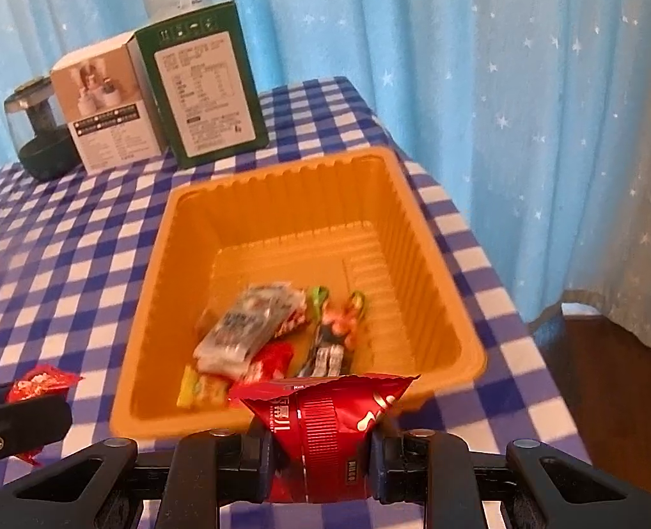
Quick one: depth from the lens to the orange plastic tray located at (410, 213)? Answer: approximately 0.358 m
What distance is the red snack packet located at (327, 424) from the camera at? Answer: approximately 0.111 m
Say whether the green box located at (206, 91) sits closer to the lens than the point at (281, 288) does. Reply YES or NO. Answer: NO
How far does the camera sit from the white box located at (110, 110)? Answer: approximately 0.632 m
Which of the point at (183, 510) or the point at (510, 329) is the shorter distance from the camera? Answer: the point at (183, 510)
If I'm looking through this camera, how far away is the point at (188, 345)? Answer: approximately 0.353 m
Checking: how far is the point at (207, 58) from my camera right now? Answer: approximately 0.539 m
